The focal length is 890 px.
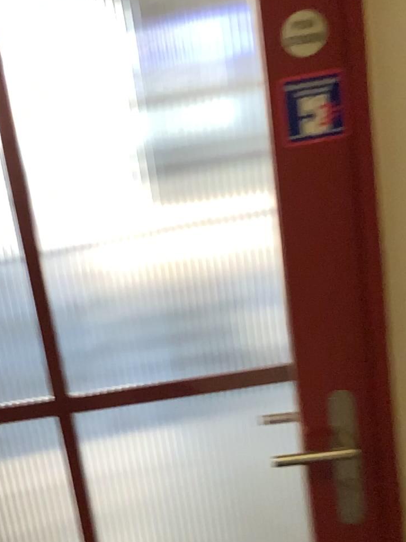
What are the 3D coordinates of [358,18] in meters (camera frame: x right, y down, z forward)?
(0.21, -0.34, 1.25)

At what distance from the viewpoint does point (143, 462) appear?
10.1ft

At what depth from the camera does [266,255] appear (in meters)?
1.39

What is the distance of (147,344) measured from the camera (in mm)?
1430

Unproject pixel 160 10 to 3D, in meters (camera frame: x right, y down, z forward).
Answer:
(-0.06, -0.36, 1.30)

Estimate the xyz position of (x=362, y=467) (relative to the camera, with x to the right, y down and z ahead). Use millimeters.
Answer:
(254, 311, 1407)

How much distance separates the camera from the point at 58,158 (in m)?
1.34

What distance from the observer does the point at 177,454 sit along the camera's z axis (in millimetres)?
3087

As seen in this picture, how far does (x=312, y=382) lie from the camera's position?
4.51 feet

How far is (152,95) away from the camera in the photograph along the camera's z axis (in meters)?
1.32

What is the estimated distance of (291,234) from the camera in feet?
4.36

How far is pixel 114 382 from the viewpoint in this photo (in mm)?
1433
